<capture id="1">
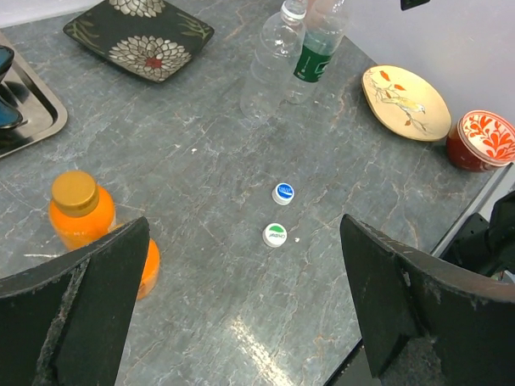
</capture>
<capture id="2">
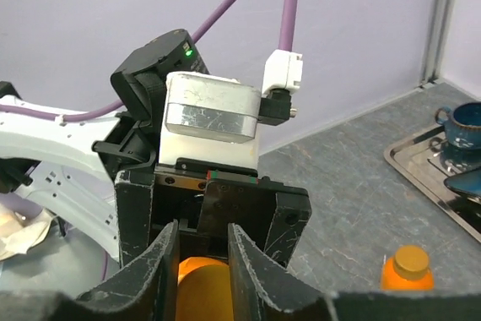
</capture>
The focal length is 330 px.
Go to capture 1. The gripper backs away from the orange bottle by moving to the right.
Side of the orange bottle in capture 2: right.
